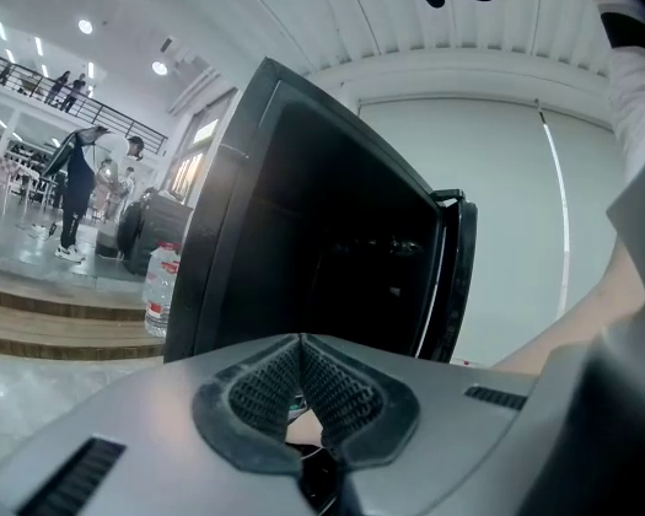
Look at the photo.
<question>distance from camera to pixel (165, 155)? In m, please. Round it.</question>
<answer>Around 4.25 meters.</answer>
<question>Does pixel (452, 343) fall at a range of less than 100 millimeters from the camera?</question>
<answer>No.</answer>
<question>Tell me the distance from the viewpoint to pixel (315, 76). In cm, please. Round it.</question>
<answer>Around 164 centimeters.</answer>
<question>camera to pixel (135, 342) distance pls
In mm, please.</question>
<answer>Around 834 millimeters.</answer>
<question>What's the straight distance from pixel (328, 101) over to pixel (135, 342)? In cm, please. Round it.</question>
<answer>Around 160 centimeters.</answer>
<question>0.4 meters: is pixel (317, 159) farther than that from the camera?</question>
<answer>No.</answer>
